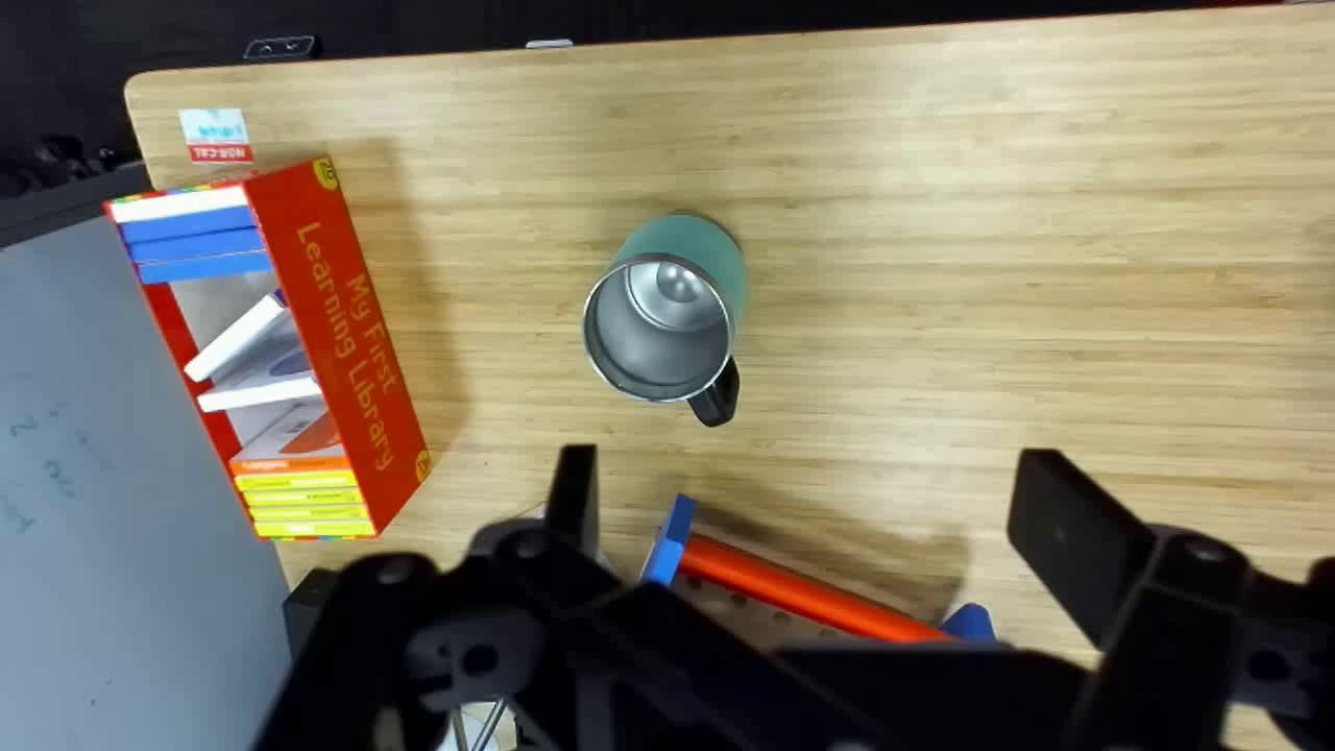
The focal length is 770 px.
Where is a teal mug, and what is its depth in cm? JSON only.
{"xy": [664, 300], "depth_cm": 51.4}
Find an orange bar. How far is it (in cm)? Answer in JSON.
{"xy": [715, 561], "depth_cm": 59.9}
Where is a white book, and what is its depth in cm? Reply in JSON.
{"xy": [252, 326], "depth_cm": 56.2}
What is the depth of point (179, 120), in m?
0.545
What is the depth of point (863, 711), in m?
0.079
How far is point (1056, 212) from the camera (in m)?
0.471
